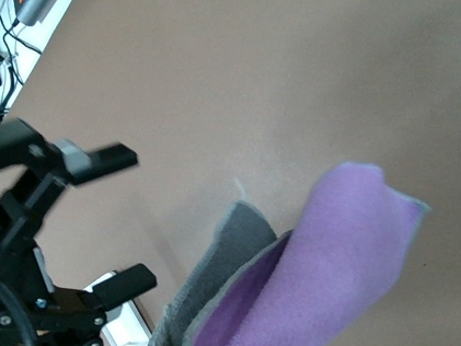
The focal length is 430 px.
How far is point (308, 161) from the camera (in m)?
0.444
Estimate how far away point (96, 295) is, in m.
0.293
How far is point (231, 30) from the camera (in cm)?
44.9
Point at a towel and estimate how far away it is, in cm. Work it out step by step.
Location: (286, 302)
Edge pixels: (260, 250), (335, 337)
Apparent span = √((335 − 260)² + (337 − 250)²) = 115 px
True span ≈ 4.9 cm
Distance from the camera = focal length × true span ÷ apparent span = 430 × 4.9 ÷ 115 = 18.3 cm
